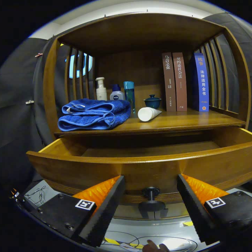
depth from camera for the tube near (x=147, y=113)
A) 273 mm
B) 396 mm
A)
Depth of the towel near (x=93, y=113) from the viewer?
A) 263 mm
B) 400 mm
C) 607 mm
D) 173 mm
A)
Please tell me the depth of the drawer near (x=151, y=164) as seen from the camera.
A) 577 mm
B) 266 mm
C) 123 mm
C)
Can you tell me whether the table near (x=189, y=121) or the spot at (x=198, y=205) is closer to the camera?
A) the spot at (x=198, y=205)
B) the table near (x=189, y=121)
A)
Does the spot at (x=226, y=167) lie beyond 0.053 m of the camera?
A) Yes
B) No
A)
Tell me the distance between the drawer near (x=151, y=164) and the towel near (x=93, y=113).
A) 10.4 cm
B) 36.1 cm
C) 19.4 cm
C)
